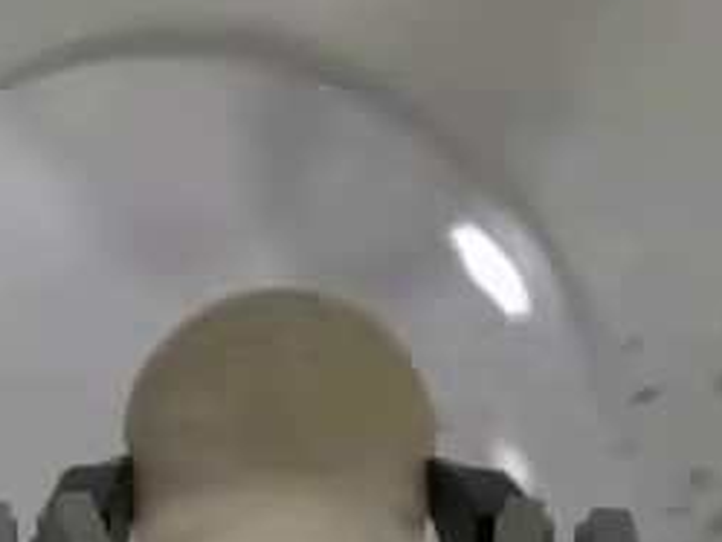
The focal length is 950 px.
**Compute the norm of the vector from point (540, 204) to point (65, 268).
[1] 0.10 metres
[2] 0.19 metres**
2

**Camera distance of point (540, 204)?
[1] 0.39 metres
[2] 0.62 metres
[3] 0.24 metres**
1

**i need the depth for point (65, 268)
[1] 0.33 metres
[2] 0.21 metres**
1

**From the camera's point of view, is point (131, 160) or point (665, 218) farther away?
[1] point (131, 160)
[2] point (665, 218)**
2

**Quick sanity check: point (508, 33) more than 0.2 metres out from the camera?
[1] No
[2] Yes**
2

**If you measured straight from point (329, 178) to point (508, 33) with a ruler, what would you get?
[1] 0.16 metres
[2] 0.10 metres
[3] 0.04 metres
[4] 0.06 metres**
2

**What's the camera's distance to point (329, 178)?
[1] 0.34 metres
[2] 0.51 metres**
1

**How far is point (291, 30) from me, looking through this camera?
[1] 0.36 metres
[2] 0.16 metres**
1

